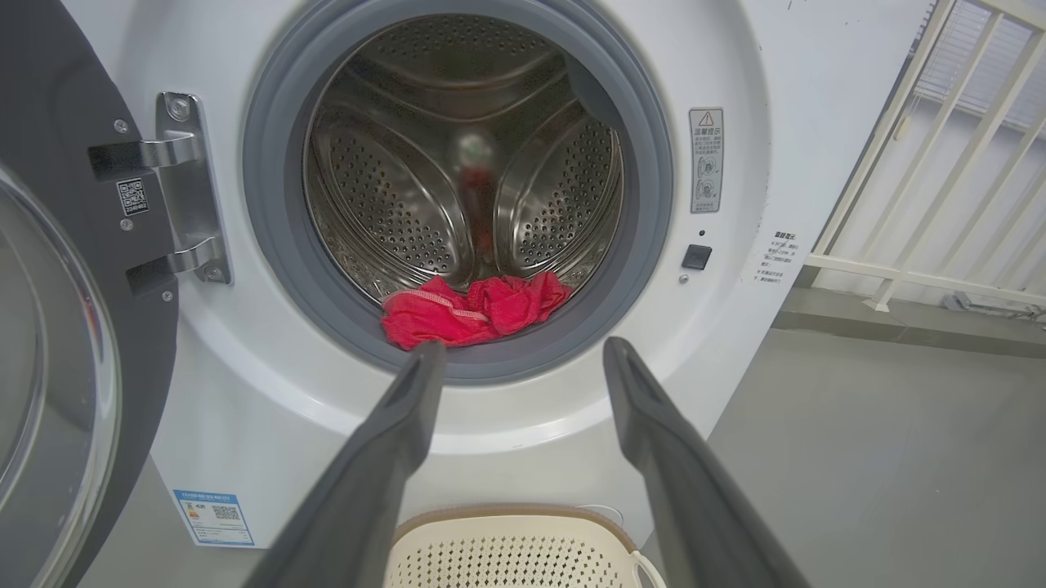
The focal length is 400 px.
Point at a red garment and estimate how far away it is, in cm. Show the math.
Position in the image: (510, 303)
Edge pixels: (386, 315), (561, 305)
Apparent span = sqrt((561 - 386)**2 + (315 - 305)**2) = 175 px
Actual span ~ 18.1 cm
Distance = focal length * actual span / apparent span = 400 * 18.1 / 175 = 41.4 cm
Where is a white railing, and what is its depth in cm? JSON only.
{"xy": [826, 260], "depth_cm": 121.3}
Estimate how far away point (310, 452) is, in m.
0.392
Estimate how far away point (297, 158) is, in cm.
29.7
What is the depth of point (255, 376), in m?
0.350
